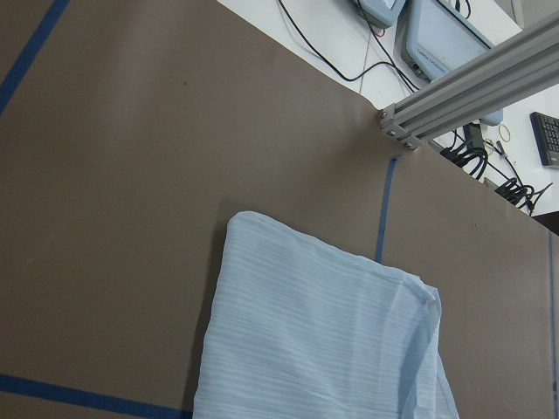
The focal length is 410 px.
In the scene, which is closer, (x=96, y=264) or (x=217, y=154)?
(x=96, y=264)

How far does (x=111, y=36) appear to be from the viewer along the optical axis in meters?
0.366

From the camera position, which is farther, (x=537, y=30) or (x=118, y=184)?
(x=537, y=30)

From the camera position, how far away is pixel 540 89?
42.2cm

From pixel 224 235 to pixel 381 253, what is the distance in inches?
8.12

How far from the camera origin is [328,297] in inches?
16.92

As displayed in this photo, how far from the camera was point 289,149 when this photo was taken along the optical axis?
0.449 meters

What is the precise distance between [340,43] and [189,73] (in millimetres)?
389

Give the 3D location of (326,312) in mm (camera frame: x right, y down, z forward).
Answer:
(48, 105, 424)

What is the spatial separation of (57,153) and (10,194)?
4.6 centimetres

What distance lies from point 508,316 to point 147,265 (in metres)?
0.536

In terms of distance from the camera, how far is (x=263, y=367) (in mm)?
369

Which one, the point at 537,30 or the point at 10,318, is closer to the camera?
the point at 10,318

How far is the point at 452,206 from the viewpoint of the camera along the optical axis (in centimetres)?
59.0

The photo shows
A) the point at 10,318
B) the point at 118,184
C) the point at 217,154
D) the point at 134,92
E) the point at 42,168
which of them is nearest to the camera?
the point at 10,318

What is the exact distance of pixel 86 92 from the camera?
1.124 feet

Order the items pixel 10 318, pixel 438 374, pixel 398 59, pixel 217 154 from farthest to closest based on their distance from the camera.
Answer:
1. pixel 398 59
2. pixel 438 374
3. pixel 217 154
4. pixel 10 318

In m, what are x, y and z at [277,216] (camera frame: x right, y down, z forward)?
(-0.003, 0.004, 0.420)

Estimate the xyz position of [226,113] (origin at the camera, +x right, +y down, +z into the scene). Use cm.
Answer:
(-5.4, -10.1, 41.5)

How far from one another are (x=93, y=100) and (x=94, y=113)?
12mm

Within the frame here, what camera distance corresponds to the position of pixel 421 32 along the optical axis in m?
0.797

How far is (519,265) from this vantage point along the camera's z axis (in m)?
0.654

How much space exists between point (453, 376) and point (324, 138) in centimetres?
33.7
